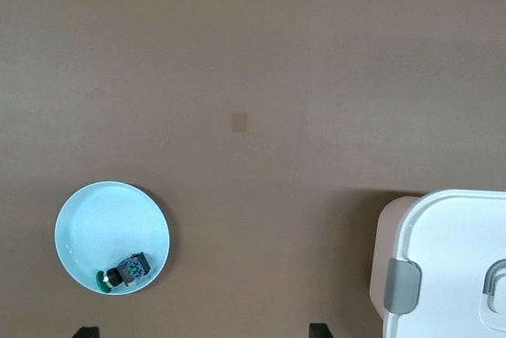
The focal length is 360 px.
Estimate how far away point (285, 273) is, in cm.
57.9
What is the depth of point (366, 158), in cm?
55.1
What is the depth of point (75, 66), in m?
0.55
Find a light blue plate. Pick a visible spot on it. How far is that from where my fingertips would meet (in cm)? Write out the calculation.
Where the fingertips would meet: pixel (206, 333), depth ≈ 16.4 cm
Light blue plate: pixel (109, 222), depth ≈ 57.6 cm
Forward = object depth - fingertip depth = 57.6 - 16.4 = 41.2 cm
Right of the fingertips ≈ -18.4 cm
Down from the fingertips ≈ -2.5 cm
Straight-line distance = √(forward² + right² + down²) = √(41.2² + (-18.4)² + (-2.5)²) = 45.2 cm
